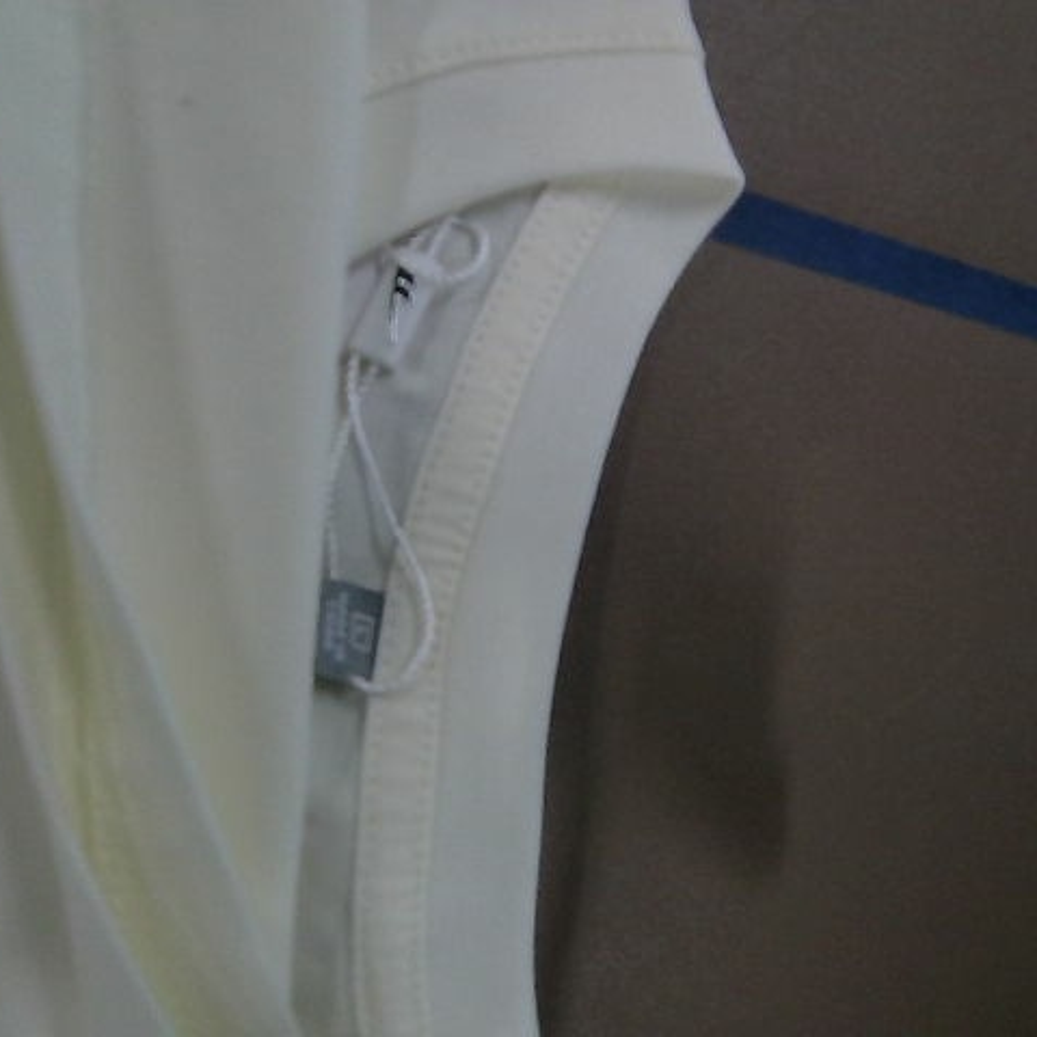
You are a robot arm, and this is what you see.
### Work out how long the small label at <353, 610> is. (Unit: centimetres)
1.5cm

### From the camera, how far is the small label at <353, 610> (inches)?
6.0in

